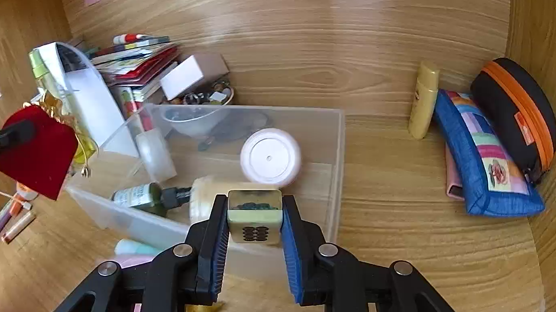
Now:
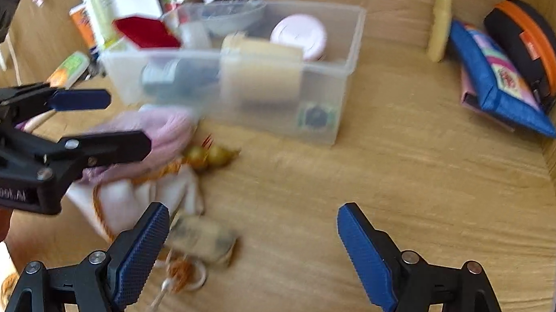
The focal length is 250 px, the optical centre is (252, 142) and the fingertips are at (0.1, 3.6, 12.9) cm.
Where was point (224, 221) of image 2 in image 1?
out of view
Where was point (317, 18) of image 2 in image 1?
[289, 133]
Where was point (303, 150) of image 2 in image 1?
[286, 296]
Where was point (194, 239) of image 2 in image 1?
out of view
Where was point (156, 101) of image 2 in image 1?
[132, 234]
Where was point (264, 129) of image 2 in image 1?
[245, 276]
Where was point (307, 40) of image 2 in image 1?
[280, 161]
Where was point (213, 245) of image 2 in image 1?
out of view
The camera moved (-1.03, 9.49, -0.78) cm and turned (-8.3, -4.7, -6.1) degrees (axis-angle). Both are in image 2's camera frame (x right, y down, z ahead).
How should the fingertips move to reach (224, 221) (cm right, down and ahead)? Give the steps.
Same point in image 1: out of view, so can't triangulate
Depth ≈ 16.1 cm
Right of the camera ≈ -1.9 cm
Down from the camera ≈ 5.3 cm
Offset = (right, down, depth) - fingertips = (-1.9, 5.3, 16.1) - (0.1, 3.6, 12.9) = (-2.0, 1.7, 3.2) cm
Between the fingers? no
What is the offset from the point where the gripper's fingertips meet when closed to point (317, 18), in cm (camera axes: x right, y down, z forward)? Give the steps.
Same point in image 1: (289, 133)
Lens distortion: too large to triangulate
Depth ≈ 26.3 cm
Right of the camera ≈ 7.7 cm
Down from the camera ≈ -14.8 cm
Offset = (right, down, depth) - fingertips = (7.7, -14.8, 26.3) - (0.1, 3.6, 12.9) = (7.6, -18.4, 13.4) cm
Between the fingers? no
